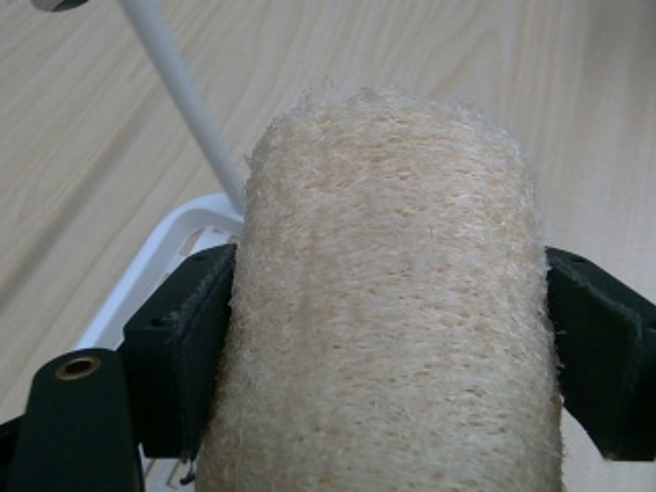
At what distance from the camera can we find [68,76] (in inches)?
10.43

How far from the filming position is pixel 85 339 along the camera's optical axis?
0.571ft

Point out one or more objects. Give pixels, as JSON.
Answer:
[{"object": "loofah sponge", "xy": [390, 308]}]

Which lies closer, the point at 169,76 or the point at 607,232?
the point at 169,76

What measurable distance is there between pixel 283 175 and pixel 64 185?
0.676ft

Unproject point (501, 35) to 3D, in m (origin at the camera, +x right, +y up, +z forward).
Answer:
(0.098, 0.118, 0.246)

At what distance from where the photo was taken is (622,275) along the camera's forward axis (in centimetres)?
17.7

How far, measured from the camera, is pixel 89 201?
222 millimetres

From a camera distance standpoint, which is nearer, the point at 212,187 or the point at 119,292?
the point at 119,292

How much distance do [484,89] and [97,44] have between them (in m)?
0.232

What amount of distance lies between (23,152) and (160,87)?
0.080 meters

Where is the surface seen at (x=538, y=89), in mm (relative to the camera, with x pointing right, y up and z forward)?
(109, 81, 226)

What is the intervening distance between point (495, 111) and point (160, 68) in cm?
16.5

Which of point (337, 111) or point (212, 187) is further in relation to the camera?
point (212, 187)

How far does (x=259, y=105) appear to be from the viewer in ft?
0.784

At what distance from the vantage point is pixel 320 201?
0.062 meters

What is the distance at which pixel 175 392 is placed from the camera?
65mm

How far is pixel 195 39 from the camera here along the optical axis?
10.58 inches
